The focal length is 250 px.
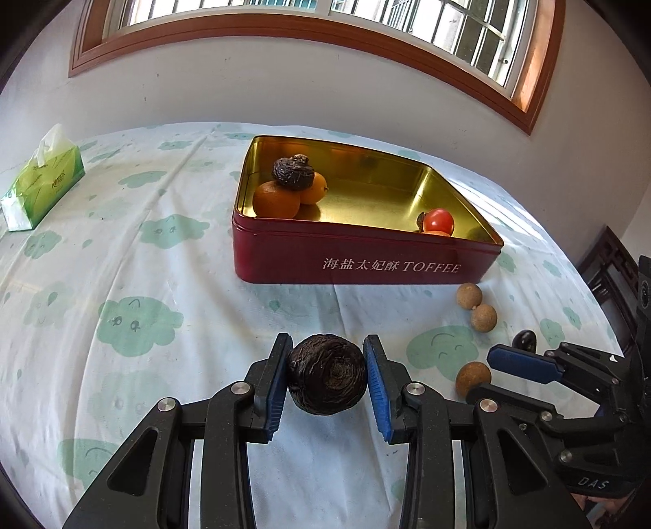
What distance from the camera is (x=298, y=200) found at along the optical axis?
20.9cm

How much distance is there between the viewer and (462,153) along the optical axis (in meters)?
0.643

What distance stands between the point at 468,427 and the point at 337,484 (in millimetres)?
72

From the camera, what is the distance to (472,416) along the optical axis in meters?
0.065

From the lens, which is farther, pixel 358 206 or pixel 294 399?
pixel 358 206

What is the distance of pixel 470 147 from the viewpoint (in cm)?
62.5

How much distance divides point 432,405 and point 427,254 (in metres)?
0.128

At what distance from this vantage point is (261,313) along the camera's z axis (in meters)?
0.151

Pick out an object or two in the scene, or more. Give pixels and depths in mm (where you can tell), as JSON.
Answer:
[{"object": "dark wrinkled fruit", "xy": [326, 375], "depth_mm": 96}, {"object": "green tissue pack", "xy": [43, 177]}, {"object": "red tomato", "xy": [438, 222], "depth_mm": 208}, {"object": "red toffee tin", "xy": [366, 261], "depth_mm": 168}]

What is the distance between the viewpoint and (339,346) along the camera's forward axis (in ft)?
0.340

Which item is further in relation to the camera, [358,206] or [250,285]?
[358,206]

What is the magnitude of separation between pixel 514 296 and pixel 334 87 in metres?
0.591

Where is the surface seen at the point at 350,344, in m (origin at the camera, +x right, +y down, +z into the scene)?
(0.010, 0.030, 0.108)

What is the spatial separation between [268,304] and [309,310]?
2.7 centimetres

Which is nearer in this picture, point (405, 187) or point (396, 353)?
point (396, 353)

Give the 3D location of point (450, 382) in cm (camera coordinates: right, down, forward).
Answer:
(8.3, 7.1, 14.2)

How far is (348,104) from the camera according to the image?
52.8 cm

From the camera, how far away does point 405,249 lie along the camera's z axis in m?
0.167
